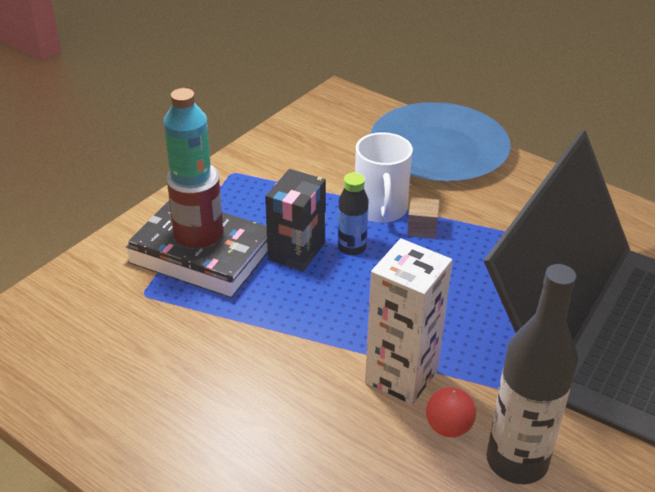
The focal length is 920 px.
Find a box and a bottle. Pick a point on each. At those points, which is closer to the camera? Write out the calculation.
Box: pixel (406, 320), depth ~ 109.5 cm
Bottle: pixel (535, 385), depth ~ 98.1 cm
Comparison: 98.1 < 109.5
Answer: bottle
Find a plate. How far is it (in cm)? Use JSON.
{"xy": [447, 139], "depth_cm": 164.2}
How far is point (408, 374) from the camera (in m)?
1.15
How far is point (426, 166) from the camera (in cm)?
158.0
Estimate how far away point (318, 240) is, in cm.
139.1
